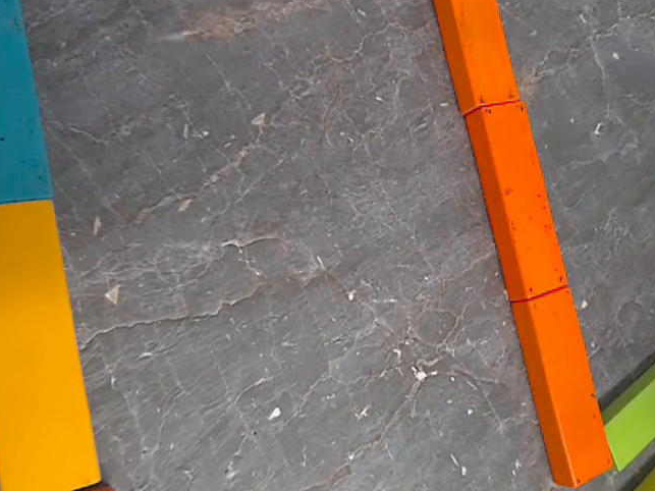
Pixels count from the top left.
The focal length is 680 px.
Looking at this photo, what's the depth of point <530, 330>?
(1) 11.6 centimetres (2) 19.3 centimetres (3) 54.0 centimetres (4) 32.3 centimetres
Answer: 4
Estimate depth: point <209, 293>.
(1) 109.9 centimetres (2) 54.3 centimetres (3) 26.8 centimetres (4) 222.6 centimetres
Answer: 3
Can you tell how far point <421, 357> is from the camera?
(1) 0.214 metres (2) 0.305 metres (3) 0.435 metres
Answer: 2
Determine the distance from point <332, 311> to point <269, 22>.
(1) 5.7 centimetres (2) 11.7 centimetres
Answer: 2
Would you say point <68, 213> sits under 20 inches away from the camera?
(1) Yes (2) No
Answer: 1
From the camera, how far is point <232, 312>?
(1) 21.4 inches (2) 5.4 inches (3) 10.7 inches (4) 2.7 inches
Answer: 3
